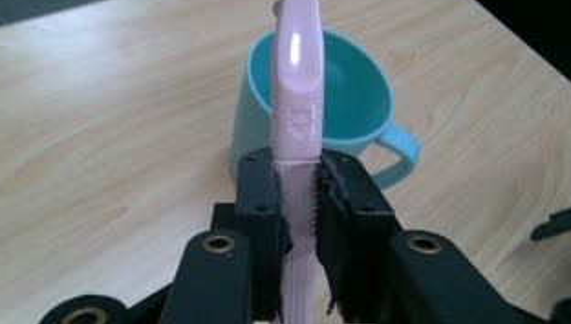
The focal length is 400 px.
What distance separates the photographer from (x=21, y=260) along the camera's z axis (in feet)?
0.730

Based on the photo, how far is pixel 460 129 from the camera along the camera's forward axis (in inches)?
15.82

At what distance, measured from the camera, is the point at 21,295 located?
213 mm

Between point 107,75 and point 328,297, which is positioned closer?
point 328,297

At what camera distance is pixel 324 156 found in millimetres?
100

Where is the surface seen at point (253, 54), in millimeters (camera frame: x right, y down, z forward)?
(-19, -62, 231)

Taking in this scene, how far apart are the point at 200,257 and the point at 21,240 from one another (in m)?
0.219

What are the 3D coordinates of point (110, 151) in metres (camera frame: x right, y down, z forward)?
(-0.127, -0.008, 0.280)

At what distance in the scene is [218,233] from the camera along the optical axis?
75 millimetres

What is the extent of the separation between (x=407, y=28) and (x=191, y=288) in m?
0.470

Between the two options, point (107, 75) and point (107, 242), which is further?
point (107, 75)

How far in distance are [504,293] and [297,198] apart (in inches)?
11.31

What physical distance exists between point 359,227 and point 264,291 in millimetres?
24

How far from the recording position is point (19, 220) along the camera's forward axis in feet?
0.769

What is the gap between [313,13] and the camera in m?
0.086

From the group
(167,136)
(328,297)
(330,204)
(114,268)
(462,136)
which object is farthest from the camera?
(462,136)

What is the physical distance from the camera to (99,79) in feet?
1.017

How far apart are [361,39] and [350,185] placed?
1.243ft

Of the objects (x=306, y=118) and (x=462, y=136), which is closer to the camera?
(x=306, y=118)

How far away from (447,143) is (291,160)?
327 millimetres

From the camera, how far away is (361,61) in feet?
0.844

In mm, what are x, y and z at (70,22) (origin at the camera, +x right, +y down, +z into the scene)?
(-186, -120, 333)

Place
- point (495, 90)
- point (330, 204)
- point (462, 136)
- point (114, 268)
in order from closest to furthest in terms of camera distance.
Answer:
point (330, 204) → point (114, 268) → point (462, 136) → point (495, 90)
